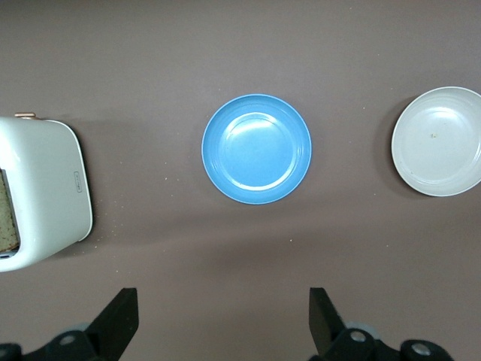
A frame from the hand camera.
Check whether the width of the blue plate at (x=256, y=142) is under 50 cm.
Yes
